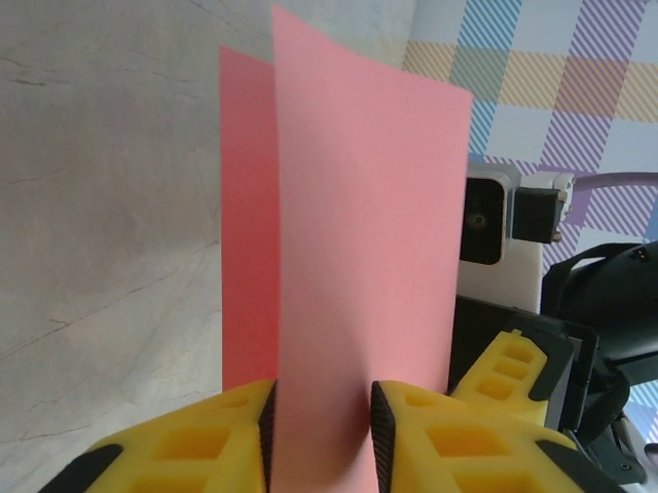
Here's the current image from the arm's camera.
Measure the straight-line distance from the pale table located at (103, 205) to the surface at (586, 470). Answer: Looks like 155 mm.
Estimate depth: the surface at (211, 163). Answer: Around 205 mm.
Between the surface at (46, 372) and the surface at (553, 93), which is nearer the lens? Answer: The surface at (46, 372) is in front.
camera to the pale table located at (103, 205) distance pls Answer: I'd estimate 146 mm.
